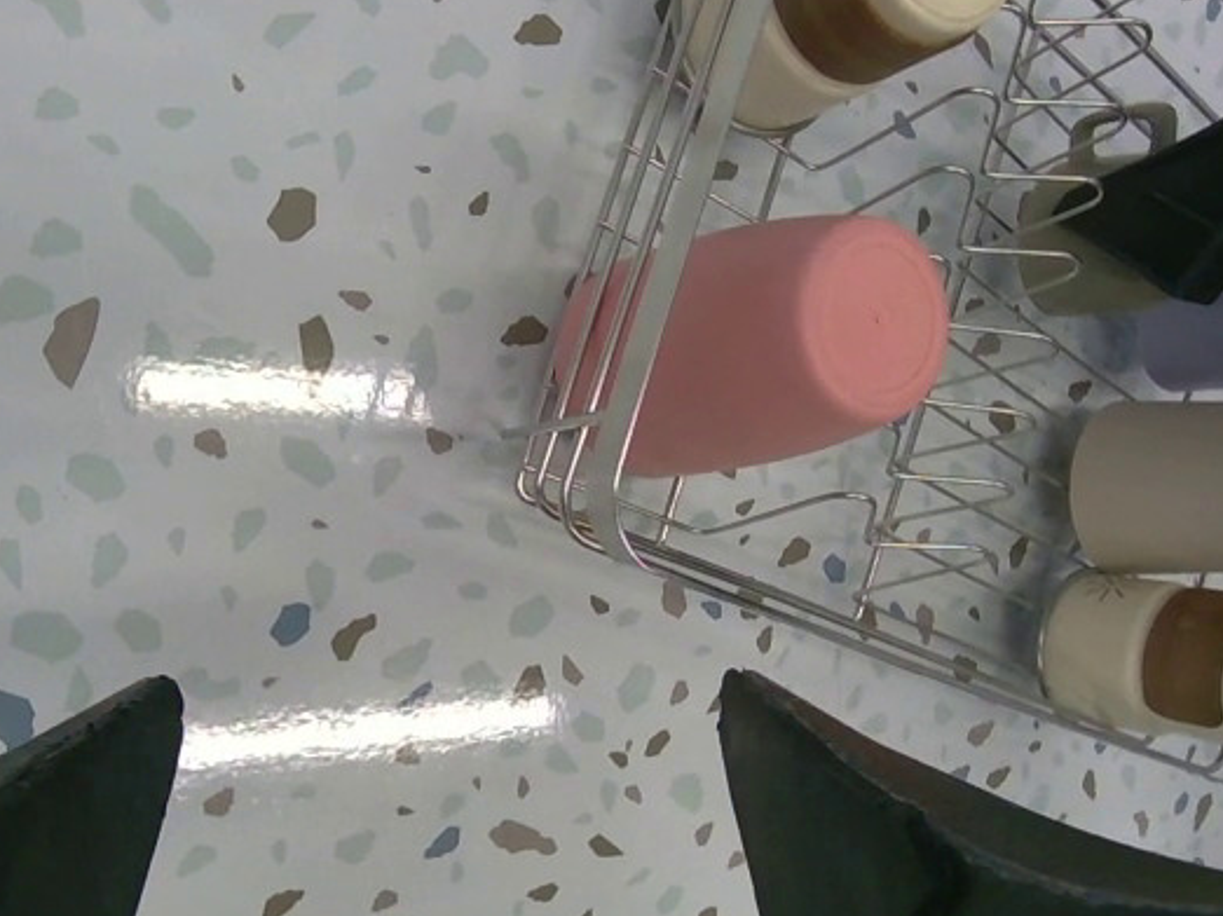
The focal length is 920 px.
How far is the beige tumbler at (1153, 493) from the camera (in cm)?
43.3
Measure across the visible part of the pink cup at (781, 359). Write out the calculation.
Physical size ≈ 6.2 cm
Opposite edges: (756, 227), (799, 452)
Size in pixels = √((799 − 756)² + (452 − 227)²) = 229 px
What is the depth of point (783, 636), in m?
0.405
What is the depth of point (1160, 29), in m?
0.476
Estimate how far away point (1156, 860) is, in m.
0.074
